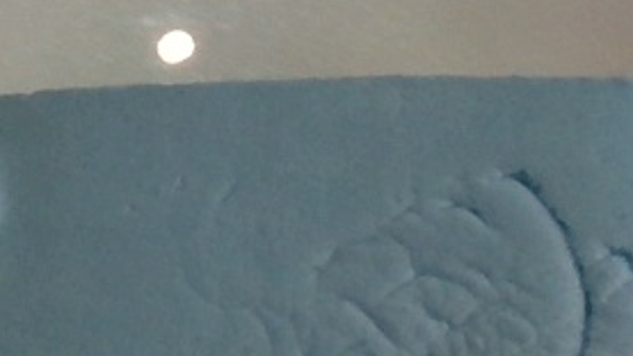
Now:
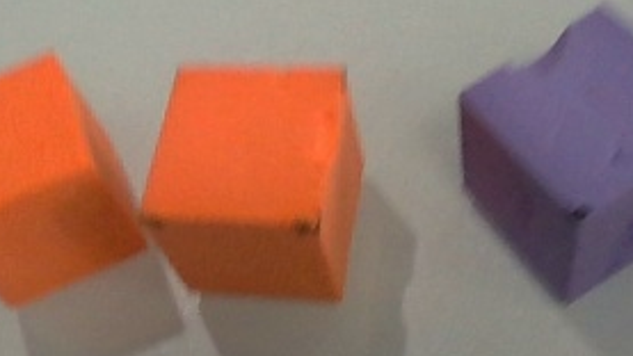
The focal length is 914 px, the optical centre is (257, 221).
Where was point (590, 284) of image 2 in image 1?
out of view
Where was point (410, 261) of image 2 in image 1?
out of view
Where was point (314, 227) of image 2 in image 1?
out of view
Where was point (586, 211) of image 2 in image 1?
out of view
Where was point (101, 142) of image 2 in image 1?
out of view
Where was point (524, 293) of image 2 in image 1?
out of view
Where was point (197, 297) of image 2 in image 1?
out of view
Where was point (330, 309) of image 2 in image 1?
out of view
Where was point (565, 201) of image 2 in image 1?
out of view
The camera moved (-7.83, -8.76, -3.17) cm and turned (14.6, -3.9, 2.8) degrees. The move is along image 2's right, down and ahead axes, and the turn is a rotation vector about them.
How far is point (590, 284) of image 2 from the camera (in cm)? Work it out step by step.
Match in image 1: out of view, so can't triangulate
Depth ≈ 31.2 cm
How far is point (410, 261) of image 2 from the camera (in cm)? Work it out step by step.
Match in image 1: out of view, so can't triangulate
Depth ≈ 34.0 cm
